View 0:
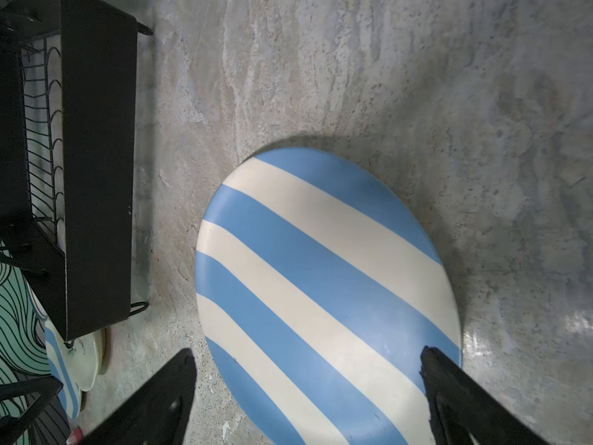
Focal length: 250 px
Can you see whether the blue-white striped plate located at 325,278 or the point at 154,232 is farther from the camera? the point at 154,232
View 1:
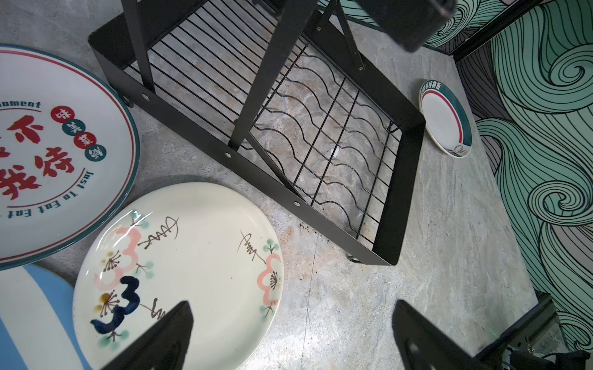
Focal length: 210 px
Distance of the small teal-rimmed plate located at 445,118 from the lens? roughly 55.0 cm
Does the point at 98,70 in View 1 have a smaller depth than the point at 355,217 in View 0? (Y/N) N
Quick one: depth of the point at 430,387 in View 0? roughly 9.5 cm
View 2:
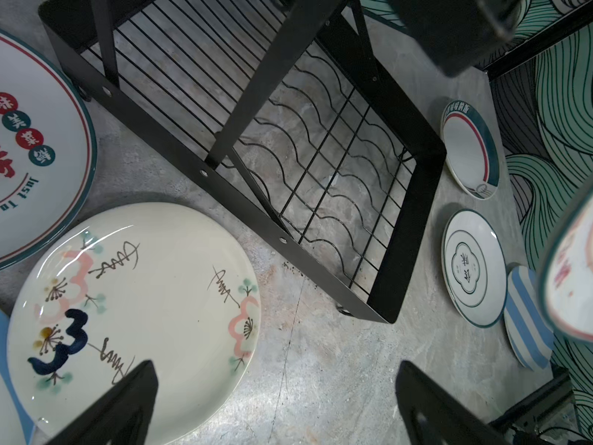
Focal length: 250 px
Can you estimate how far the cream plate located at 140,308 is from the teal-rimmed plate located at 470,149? roughly 67.1 cm
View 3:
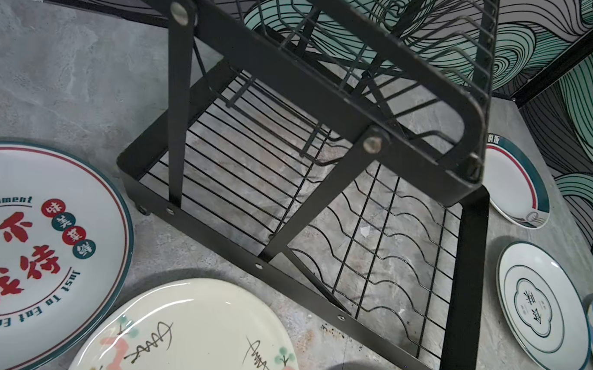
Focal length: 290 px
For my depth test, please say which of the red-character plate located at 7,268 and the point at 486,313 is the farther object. the point at 486,313
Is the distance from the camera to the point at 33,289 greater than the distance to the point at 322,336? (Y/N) N
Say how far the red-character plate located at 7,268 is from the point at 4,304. roughly 2.9 cm
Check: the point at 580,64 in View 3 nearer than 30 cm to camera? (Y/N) N
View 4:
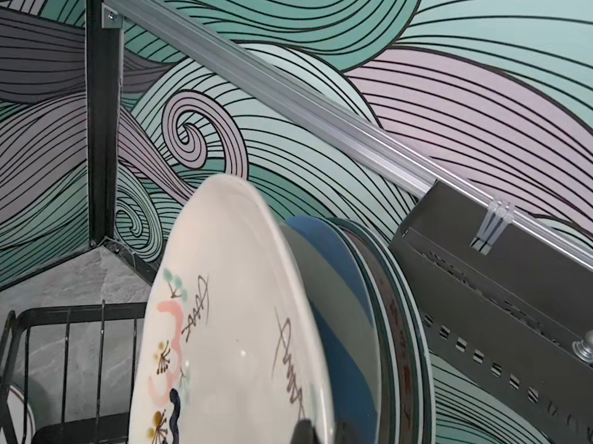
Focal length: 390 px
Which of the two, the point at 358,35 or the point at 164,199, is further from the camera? the point at 164,199
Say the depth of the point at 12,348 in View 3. roughly 23.2 cm
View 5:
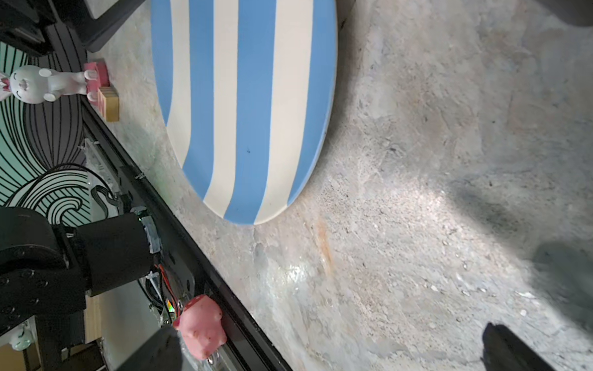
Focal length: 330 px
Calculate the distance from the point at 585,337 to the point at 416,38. roughly 10.5 cm
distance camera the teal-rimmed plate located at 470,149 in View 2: roughly 58.1 cm
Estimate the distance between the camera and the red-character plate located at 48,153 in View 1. roughly 20.9 cm
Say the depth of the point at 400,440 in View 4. roughly 19.6 cm
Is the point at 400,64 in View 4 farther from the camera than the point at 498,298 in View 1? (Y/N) N
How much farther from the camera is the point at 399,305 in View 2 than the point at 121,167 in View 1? 7.2 cm
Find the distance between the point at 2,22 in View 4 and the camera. roughly 47.5 cm
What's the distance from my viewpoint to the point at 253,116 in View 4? roughly 49.4 cm
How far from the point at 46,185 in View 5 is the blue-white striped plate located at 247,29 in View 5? roughly 55.5 cm
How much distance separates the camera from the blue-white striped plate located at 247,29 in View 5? roughly 18.2 cm
